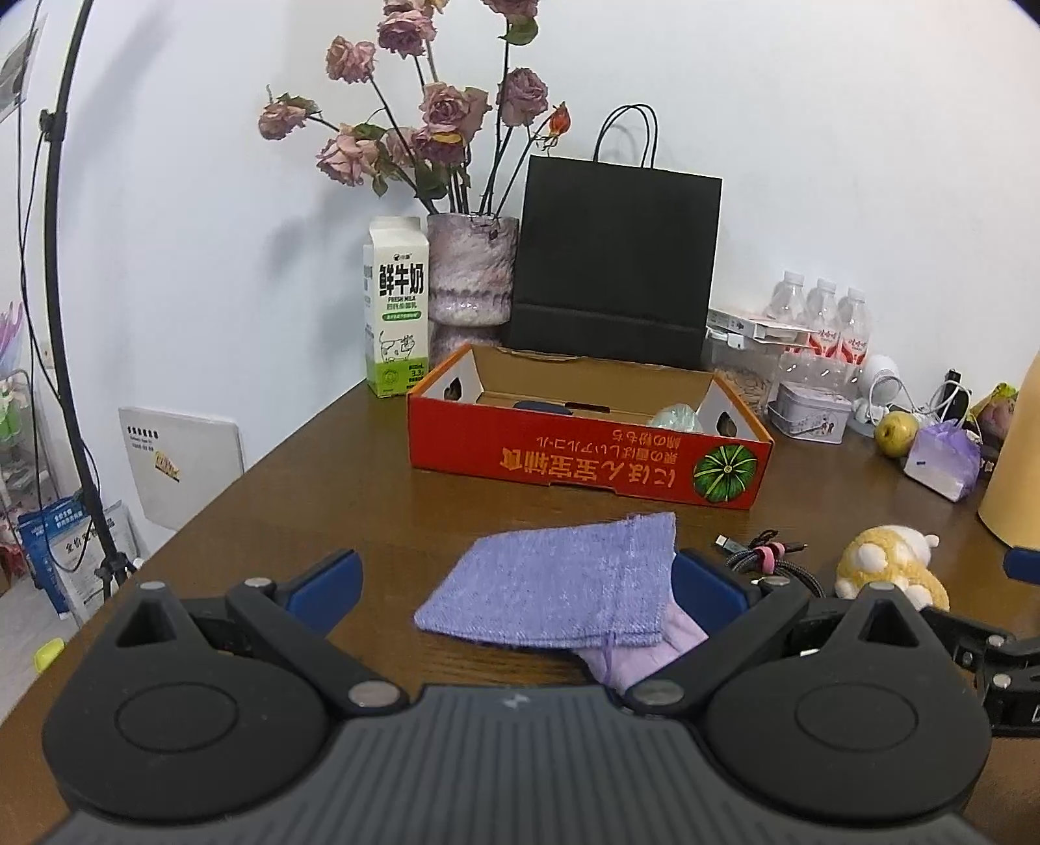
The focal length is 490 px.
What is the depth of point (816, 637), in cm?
7.9
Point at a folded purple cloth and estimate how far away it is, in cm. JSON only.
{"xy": [554, 587], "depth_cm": 25.6}
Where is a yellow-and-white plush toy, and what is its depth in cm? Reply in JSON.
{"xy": [890, 564], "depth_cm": 24.9}
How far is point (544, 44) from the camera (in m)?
0.553
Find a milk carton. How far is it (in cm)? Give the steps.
Location: (397, 305)
Edges: (364, 307), (428, 307)
Size in pixels = 428 - 364 = 64 px
Actual size ≈ 8.0 cm
Depth = focal length * actual size / size in pixels = 490 * 8.0 / 64 = 61.2 cm
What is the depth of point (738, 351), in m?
0.592
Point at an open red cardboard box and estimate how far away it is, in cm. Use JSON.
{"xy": [585, 465], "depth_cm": 41.3}
